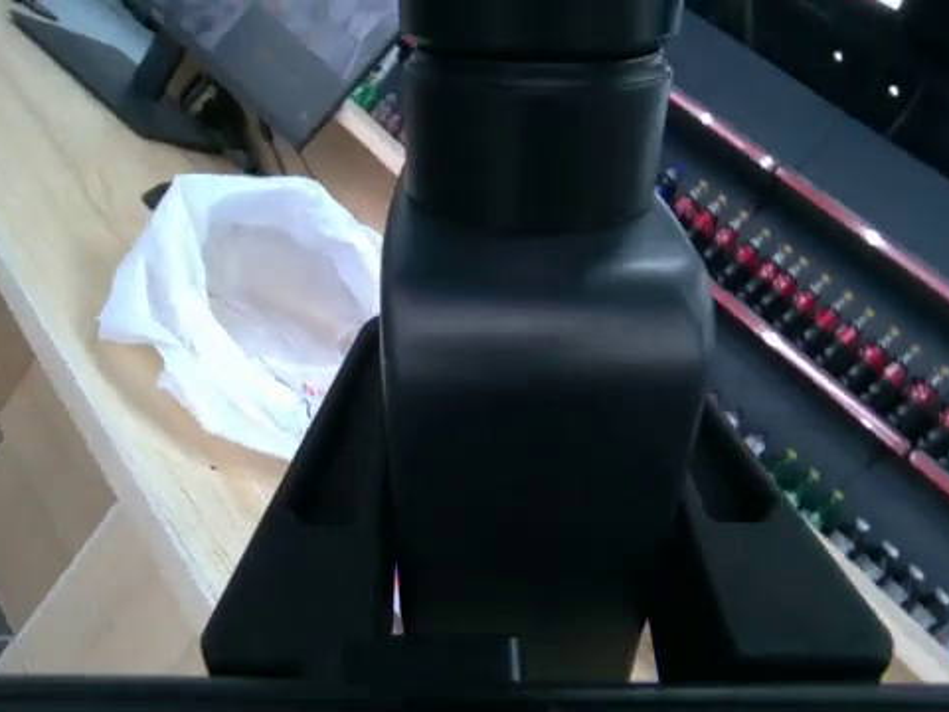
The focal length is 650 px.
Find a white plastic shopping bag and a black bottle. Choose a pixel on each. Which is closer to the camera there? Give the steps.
White plastic shopping bag: at (242, 293), depth: about 60.3 cm
Black bottle: at (884, 394), depth: about 191.9 cm
Depths: 60.3 < 191.9
Answer: white plastic shopping bag
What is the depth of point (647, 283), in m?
0.068
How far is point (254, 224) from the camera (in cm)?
57.0
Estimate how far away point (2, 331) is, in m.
1.114
